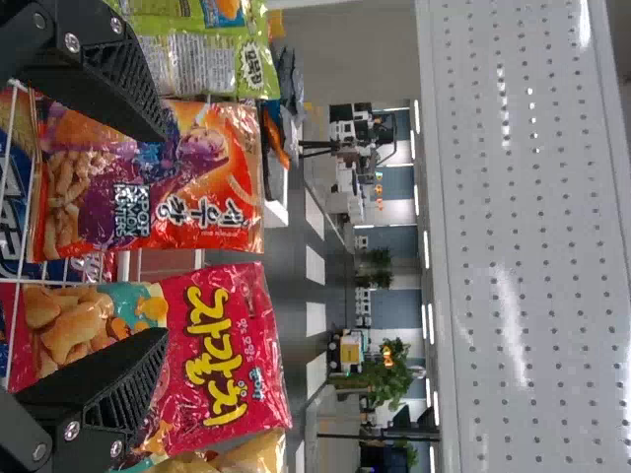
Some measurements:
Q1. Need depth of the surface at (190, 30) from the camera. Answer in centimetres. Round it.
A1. 39 centimetres

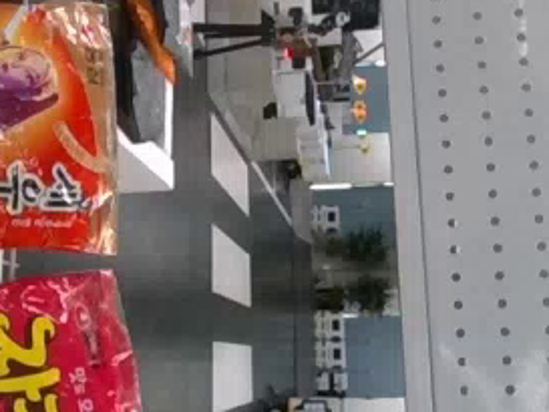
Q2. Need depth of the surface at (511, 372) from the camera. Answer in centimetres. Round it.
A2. 46 centimetres

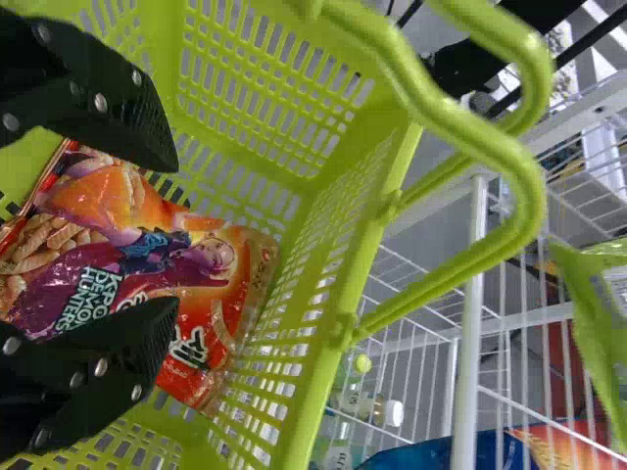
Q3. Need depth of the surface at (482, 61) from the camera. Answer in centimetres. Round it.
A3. 185 centimetres

